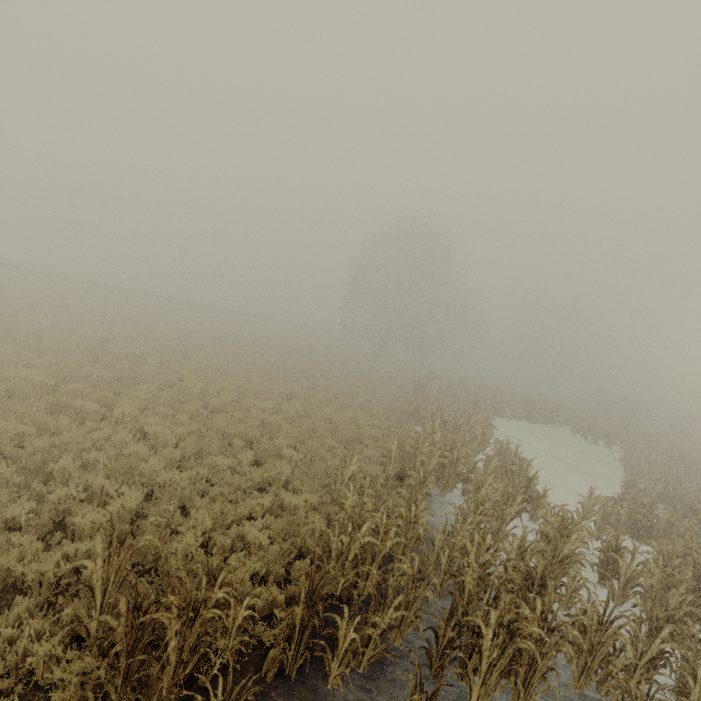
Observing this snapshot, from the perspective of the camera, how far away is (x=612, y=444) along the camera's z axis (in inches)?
1056

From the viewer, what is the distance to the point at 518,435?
25.8m

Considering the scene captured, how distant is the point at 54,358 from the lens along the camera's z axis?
13305 mm

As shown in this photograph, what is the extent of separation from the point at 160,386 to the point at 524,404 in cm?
2746

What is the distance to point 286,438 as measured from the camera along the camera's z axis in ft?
38.2

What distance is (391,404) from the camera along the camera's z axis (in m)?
20.4

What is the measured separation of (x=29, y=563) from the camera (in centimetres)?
516

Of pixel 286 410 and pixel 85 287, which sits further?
pixel 85 287

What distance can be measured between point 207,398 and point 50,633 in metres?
9.47

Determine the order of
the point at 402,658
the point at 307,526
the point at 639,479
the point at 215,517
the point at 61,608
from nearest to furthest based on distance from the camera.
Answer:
the point at 61,608 < the point at 402,658 < the point at 215,517 < the point at 307,526 < the point at 639,479

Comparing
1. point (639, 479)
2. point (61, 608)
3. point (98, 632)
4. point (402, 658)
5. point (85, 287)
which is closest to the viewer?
point (98, 632)

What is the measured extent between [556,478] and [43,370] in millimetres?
23058

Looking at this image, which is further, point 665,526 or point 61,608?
point 665,526

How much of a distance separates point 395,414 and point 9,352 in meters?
16.2

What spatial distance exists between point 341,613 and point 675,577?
23.4ft

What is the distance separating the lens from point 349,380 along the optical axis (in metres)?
25.0

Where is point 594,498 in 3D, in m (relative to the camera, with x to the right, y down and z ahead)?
(8.83, 5.38, 12.70)

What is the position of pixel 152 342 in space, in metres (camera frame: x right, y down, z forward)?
(-11.55, -0.48, 20.48)

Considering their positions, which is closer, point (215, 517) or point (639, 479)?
point (215, 517)

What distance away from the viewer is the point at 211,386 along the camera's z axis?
1473 centimetres
